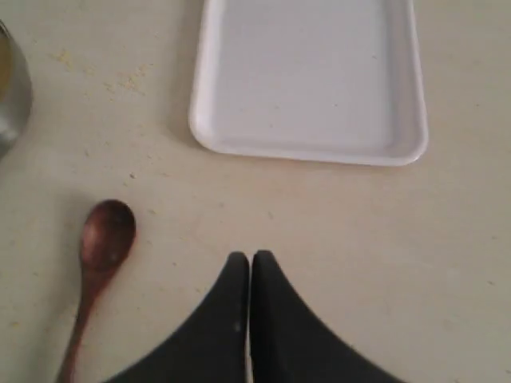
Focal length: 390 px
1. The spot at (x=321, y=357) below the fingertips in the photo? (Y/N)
Y
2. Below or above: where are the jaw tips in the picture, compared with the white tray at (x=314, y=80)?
below
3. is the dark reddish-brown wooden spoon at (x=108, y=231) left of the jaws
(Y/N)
Y
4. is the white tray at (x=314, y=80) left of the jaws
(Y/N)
N
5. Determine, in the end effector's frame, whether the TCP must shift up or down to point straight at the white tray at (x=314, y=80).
up
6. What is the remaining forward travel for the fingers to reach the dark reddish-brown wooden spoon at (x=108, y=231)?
~15.9cm
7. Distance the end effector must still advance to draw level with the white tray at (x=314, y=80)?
~26.6cm
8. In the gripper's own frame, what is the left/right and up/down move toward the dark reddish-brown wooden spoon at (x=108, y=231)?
10.5cm left; 6.9cm down
